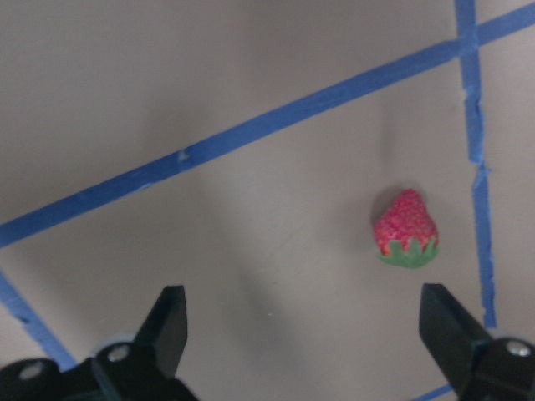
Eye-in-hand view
Prompt: in my own camera frame should I move up or down so I'm pointing straight at the red strawberry
Response: up

Prompt: Sideways move to line up with the red strawberry, please. (Unit: centimeters) Round it.
Response: right: 5

